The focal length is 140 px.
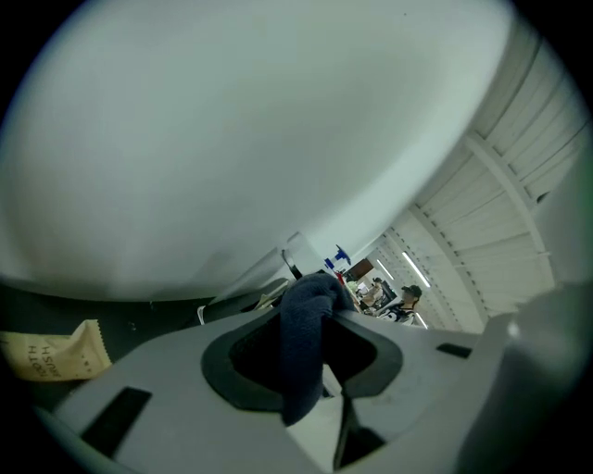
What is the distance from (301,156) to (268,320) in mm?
134

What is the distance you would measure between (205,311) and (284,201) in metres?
0.175

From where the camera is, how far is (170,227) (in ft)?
0.303

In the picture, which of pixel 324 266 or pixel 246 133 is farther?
pixel 324 266

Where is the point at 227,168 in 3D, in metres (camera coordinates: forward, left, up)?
(0.088, 0.051, 0.049)

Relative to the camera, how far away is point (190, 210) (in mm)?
95

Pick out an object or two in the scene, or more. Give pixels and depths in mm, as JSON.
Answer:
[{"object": "cloth", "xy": [304, 355], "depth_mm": 68}]

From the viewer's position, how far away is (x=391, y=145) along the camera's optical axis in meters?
0.187

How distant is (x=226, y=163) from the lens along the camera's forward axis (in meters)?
0.084

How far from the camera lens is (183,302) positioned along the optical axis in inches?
5.48

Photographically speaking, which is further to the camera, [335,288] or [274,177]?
[274,177]

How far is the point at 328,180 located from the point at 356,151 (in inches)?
2.09

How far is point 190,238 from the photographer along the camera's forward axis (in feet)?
0.383

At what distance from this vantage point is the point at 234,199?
4.56 inches

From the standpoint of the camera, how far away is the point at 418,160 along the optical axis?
0.352 m

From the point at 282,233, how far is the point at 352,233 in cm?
50.6

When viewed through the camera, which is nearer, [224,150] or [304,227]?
[224,150]

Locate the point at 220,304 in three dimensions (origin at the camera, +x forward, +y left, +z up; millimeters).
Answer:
(160, 103, -88)
